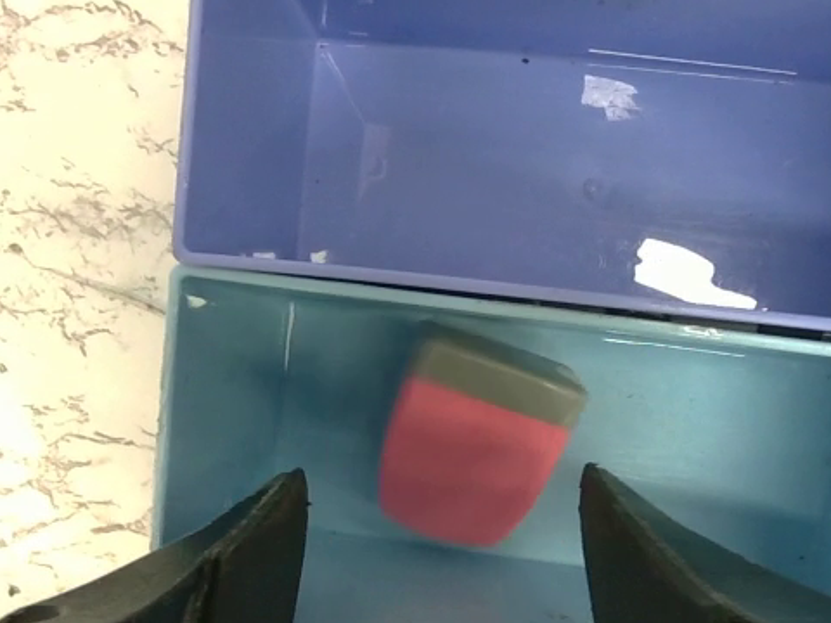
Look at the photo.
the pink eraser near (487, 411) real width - 4.3 cm
